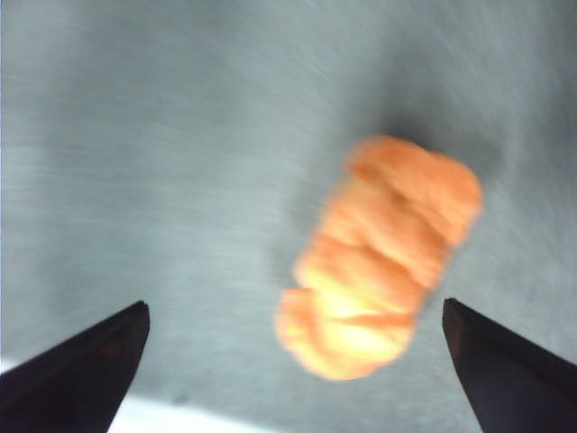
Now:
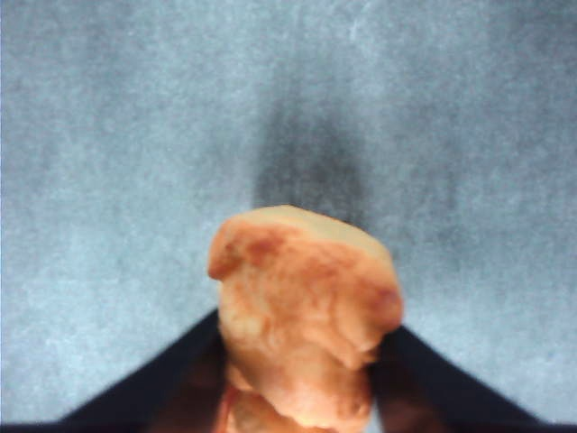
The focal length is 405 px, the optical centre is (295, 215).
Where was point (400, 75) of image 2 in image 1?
[463, 56]
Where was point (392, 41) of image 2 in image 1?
[459, 35]
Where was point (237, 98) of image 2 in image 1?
[351, 69]
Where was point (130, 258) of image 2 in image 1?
[262, 175]
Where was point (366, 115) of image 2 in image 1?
[437, 82]
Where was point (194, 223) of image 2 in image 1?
[310, 152]
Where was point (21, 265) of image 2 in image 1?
[187, 177]
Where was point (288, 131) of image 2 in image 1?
[382, 91]
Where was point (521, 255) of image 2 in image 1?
[539, 183]
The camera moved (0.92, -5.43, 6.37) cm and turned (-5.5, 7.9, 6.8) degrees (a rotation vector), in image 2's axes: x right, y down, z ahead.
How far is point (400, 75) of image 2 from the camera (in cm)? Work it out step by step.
Same point in image 1: (463, 56)
Lens distortion: small
Without the rotation = (463, 56) rotated by (5.5, -7.9, -6.8) degrees = (385, 2)
Disparity in y = 2 − 75 = -73 px
Pixels from centre = 2 − 215 = -213 px
Depth = (focal length × move down − pixels from centre × move ahead) / disparity = (405 × (-5.43) − (-213) × 6.37) / (-73) = (-2199.15 − (-1356.81)) / (-73) = -842.34 / (-73) = 11.5 cm
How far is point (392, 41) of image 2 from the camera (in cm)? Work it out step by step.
Same point in image 1: (459, 35)
Lens distortion: small
Without the rotation = (459, 35) rotated by (5.5, -7.9, -6.8) degrees = (379, -20)
Disparity in y = -20 − 41 = -61 px
Pixels from centre = -20 − 215 = -235 px
Depth = (focal length × move down − pixels from centre × move ahead) / disparity = (405 × (-5.43) − (-235) × 6.37) / (-61) = (-2199.15 − (-1496.95)) / (-61) = -702.2 / (-61) = 11.5 cm
